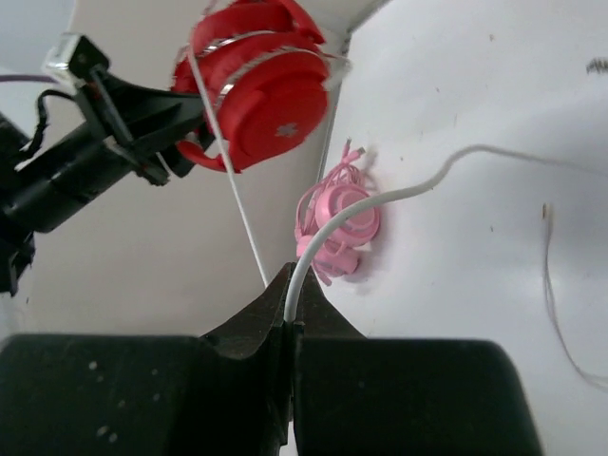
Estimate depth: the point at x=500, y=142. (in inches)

16.8 inches

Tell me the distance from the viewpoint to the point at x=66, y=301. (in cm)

69.9 centimeters

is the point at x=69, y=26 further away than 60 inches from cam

Nope

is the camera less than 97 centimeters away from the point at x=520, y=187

Yep

